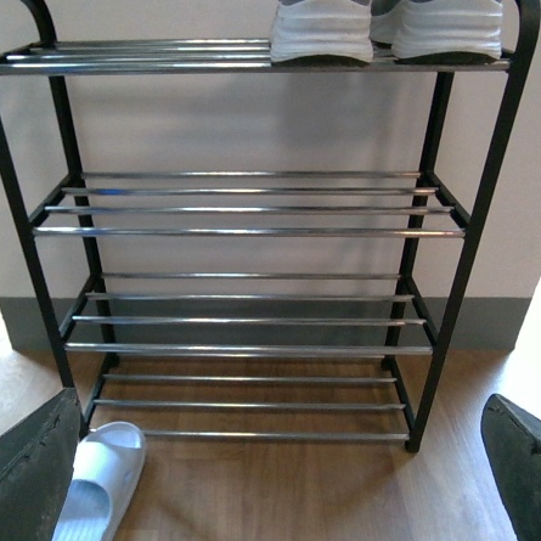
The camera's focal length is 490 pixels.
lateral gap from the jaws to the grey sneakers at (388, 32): Right 12.3 cm
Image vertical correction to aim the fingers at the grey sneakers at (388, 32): Up
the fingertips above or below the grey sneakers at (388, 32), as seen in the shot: Below
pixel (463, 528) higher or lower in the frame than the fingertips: Lower
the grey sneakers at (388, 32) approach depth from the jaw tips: 42.2 cm
